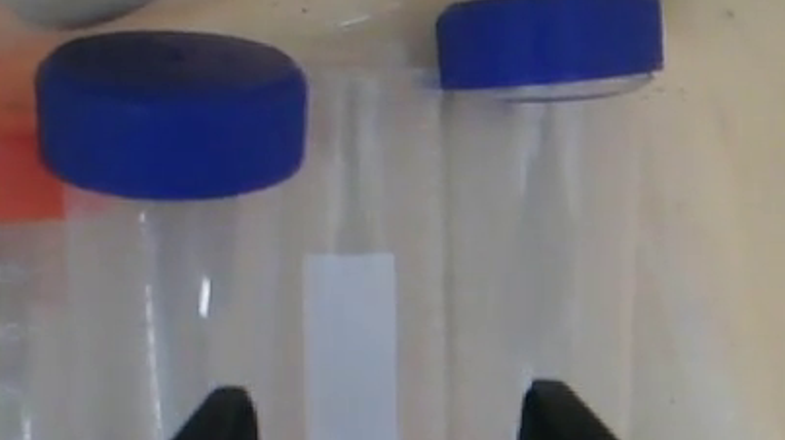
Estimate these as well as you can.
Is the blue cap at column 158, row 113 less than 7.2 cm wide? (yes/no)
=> Yes.
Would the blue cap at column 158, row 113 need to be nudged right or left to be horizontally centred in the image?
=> Right.
